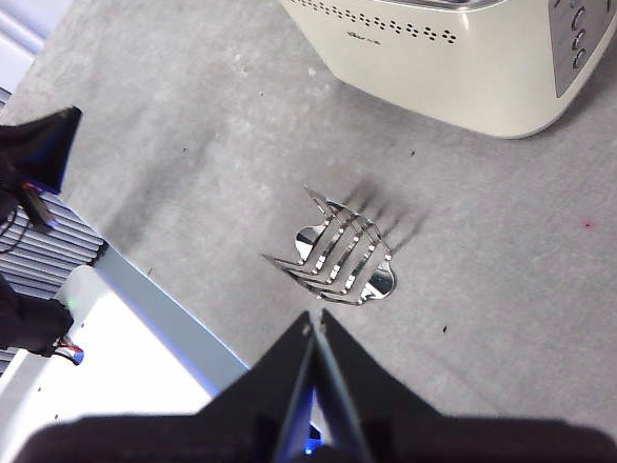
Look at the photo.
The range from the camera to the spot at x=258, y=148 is 54.0 centimeters.
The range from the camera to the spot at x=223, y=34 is 63.2 centimeters.
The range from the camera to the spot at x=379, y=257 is 42.7 centimeters.
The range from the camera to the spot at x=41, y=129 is 45.6 centimeters.
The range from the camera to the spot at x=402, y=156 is 44.8 centimeters.
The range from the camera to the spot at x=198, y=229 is 54.5 centimeters.
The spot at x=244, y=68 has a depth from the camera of 59.2 centimeters.
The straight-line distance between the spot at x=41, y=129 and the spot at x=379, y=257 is 34.0 centimeters.
